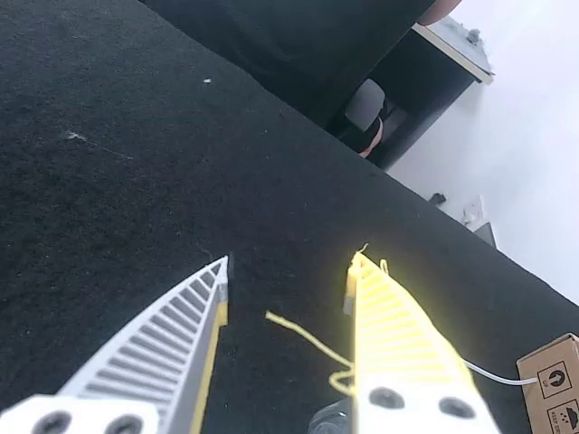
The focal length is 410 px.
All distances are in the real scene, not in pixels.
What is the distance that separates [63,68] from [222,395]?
24.4cm

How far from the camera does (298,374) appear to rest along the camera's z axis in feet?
0.740

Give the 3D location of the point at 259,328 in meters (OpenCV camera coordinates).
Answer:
(-0.011, 0.067, 0.232)

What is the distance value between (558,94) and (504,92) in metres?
0.189

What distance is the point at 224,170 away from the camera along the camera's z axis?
306 millimetres

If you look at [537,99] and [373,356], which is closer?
[373,356]

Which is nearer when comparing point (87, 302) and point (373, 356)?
point (373, 356)

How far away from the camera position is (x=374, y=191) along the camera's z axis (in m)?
0.404

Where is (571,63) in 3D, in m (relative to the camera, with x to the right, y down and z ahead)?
(1.069, -0.537, 1.495)

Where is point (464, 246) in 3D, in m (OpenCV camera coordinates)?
(0.193, 0.037, 0.428)

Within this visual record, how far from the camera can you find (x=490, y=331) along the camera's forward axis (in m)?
0.349

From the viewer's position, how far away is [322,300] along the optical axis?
0.271 m

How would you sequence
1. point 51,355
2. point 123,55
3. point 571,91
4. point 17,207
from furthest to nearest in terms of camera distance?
point 571,91
point 123,55
point 17,207
point 51,355

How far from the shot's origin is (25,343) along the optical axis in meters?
0.170

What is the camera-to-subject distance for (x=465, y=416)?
7.3cm

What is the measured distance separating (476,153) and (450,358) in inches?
75.13

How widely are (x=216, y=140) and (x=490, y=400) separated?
27.8 centimetres

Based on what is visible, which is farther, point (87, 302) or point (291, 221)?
point (291, 221)

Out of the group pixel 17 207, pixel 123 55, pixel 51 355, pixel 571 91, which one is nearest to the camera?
pixel 51 355

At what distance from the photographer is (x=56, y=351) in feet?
0.571

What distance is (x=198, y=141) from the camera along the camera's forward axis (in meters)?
0.313

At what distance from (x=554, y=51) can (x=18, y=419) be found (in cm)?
191.7

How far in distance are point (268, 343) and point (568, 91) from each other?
1.751 metres
